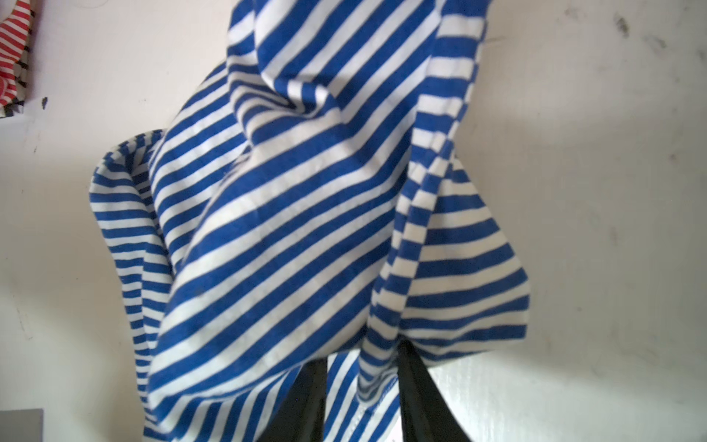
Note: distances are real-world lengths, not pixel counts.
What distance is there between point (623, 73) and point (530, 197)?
59 mm

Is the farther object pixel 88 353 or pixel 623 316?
pixel 88 353

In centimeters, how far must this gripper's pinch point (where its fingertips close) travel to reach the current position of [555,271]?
9.0

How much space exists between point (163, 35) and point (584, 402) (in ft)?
1.099

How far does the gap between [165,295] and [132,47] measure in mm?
207

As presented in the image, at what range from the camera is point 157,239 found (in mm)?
134

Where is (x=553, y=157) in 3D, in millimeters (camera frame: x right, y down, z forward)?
(85, -24, 109)

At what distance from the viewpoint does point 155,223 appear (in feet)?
0.442

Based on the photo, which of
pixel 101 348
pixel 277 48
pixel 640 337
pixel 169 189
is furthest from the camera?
pixel 101 348

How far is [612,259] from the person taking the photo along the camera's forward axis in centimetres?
10.1

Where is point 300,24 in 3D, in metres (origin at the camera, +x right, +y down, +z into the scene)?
(-0.018, -0.052, 0.072)

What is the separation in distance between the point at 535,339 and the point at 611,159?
0.078m

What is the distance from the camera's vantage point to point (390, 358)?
0.082m

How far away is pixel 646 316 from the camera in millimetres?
97

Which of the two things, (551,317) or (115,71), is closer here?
(551,317)

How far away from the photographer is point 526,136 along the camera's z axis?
0.371 feet

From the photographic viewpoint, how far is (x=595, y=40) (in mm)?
107

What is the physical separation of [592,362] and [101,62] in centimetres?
39.1

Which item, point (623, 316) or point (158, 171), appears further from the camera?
point (158, 171)

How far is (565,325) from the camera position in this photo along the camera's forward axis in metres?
0.105

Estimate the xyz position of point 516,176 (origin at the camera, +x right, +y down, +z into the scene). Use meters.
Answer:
(0.071, -0.017, 0.113)

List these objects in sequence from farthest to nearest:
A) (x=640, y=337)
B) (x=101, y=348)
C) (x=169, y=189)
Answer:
(x=101, y=348), (x=169, y=189), (x=640, y=337)

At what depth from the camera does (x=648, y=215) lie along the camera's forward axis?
9.8cm

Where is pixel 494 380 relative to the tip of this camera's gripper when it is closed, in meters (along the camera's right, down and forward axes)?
(0.062, 0.020, 0.018)

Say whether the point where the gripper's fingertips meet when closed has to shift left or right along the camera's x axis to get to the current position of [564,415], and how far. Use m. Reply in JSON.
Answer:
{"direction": "right", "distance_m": 0.086}

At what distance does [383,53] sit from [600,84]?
0.101m

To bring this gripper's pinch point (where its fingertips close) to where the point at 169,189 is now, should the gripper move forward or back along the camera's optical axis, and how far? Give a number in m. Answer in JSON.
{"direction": "forward", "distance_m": 0.028}
